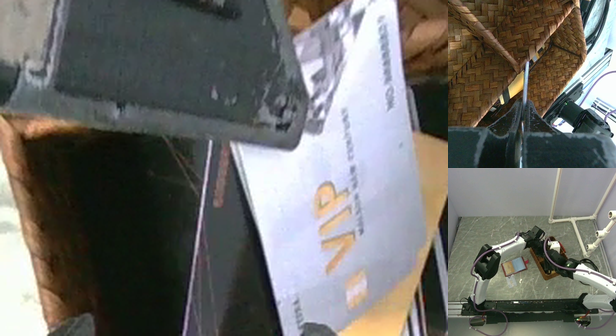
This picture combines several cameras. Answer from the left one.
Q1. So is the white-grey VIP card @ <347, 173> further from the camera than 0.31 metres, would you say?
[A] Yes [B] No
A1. B

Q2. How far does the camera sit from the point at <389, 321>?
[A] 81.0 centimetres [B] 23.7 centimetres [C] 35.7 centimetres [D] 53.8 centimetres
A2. B

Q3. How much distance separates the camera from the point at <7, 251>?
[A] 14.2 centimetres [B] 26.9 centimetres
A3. B

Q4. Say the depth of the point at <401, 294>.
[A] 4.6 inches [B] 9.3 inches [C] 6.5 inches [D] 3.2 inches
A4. B

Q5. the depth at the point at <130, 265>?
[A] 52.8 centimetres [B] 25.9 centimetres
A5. B

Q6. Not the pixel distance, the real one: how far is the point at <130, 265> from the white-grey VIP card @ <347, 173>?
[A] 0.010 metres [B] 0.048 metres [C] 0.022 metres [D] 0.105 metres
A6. D

